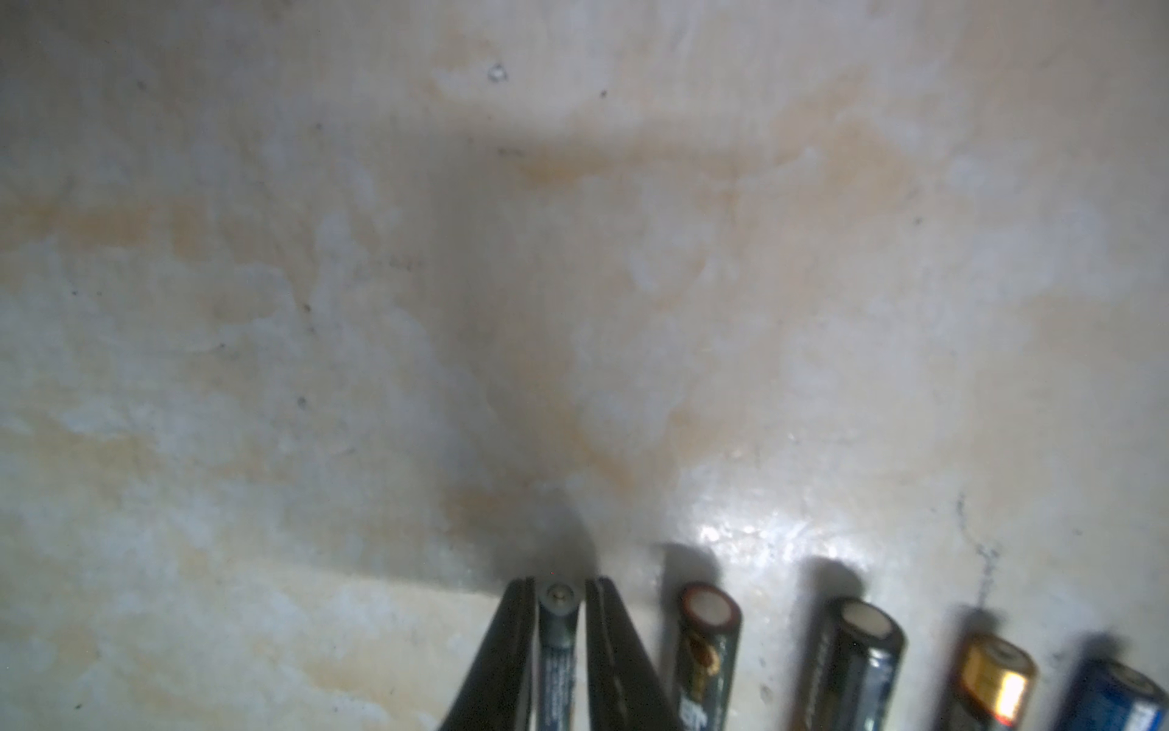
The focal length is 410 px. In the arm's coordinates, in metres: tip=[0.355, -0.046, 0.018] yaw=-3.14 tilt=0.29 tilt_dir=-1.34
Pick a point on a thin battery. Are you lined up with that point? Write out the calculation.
Thin battery: pixel (557, 639)
Where the gripper would land: (572, 597)
Offset right in the picture ≈ -0.003 m
Offset up in the picture ≈ -0.006 m
Picture right, in the arm's axes = (cos(yaw), sin(yaw)) = (cos(-3.14), sin(-3.14)) = (-1.000, -0.002)
Picture up, in the arm's axes = (-sin(yaw), cos(yaw)) = (0.002, -1.000)
Move = offset right × picture right + offset up × picture up = -0.003 × (-1.000, -0.002) + (-0.006) × (0.002, -1.000) = (0.003, 0.006) m
New position = tip + move = (0.355, -0.046) + (0.003, 0.006) = (0.358, -0.040) m
Length of the move = √(0.003² + 0.006²) = 0.007 m
Lined up (within 0.02 m)? 0.007 < 0.02, so yes
